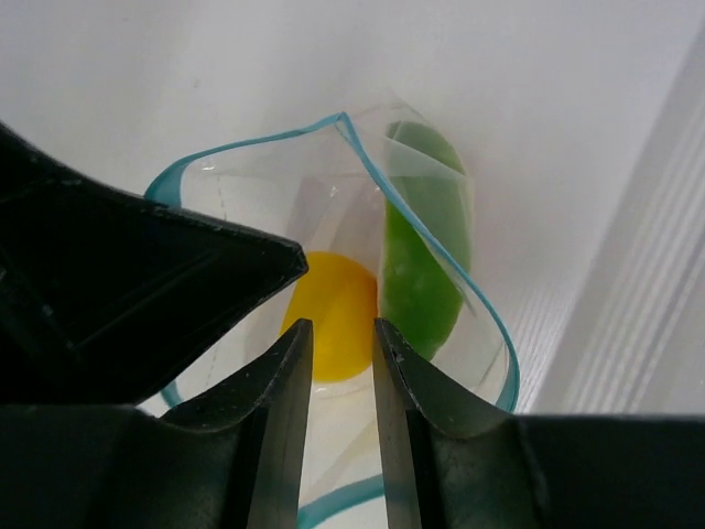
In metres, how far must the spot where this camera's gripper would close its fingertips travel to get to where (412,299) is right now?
0.066

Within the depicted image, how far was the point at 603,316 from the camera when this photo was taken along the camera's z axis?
0.898 ft

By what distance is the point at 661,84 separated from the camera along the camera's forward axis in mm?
269

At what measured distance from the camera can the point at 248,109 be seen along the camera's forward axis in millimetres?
321

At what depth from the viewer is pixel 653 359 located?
0.878 ft

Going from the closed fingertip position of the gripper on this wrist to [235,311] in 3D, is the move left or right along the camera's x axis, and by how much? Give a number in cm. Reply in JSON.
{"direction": "left", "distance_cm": 3.6}

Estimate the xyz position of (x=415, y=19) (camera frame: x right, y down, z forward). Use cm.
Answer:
(4.4, -17.4, 29.9)

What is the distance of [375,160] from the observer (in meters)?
0.304

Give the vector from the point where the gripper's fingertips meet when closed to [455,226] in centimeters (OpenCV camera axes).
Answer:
(7.3, -4.8, 14.0)

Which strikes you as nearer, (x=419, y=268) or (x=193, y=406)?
(x=193, y=406)

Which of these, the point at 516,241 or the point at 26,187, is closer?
the point at 26,187

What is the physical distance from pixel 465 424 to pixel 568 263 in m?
0.247

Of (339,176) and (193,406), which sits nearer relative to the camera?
(193,406)

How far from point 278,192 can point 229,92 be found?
3.42 inches

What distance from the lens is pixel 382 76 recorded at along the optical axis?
11.92 inches

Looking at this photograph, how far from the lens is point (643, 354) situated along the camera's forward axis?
0.882 feet

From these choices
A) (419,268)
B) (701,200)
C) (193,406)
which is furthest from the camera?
(701,200)

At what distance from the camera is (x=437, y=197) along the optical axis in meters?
0.293

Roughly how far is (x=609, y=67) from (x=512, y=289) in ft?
0.511

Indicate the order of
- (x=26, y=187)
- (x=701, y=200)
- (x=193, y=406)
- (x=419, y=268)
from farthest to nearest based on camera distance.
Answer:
1. (x=701, y=200)
2. (x=419, y=268)
3. (x=26, y=187)
4. (x=193, y=406)

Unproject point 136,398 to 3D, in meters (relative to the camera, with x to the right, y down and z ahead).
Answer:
(-0.060, 0.036, 0.119)

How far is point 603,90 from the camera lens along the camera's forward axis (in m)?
0.276

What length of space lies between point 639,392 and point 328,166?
0.252 meters

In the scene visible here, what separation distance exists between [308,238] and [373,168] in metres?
0.068

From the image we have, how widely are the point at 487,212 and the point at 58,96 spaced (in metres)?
0.355

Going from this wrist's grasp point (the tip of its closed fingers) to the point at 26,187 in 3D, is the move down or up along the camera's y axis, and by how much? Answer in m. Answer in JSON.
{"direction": "up", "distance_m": 0.039}

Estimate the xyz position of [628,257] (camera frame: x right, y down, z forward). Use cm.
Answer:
(17.5, -0.7, 27.1)
